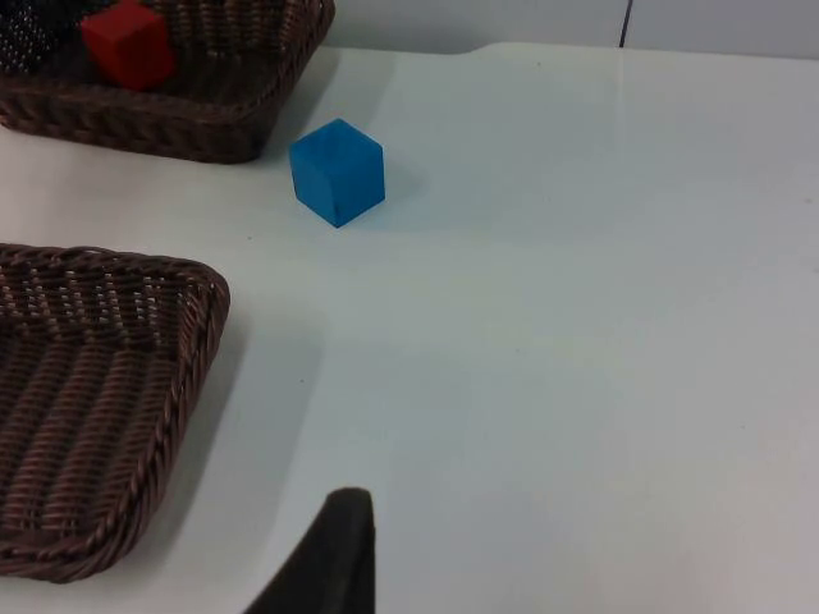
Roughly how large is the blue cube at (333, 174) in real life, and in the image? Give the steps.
Actual size ~ 7.6 cm
Edge pixels: (297, 197), (380, 145)
Size in the image = sqrt((380 - 297)**2 + (197 - 145)**2) = 98 px
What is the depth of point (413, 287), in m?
0.53
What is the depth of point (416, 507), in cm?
42.3
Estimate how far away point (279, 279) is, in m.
0.54
